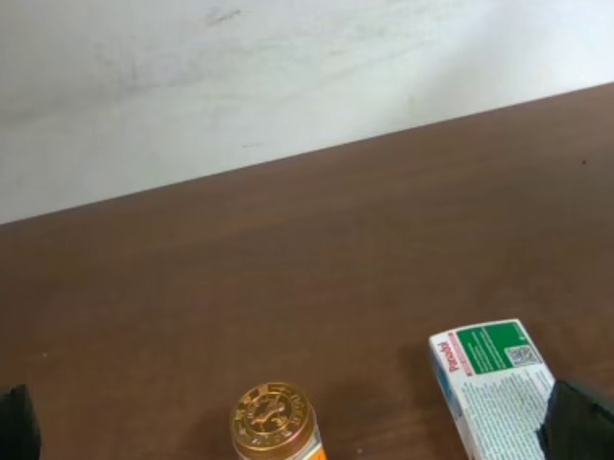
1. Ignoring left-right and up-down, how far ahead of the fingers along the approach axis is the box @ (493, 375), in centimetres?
13.2 centimetres.
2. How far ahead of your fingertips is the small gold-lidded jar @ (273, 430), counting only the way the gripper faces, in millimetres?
100 millimetres.
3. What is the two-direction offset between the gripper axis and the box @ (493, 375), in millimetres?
100 millimetres to the right; 111 millimetres down.
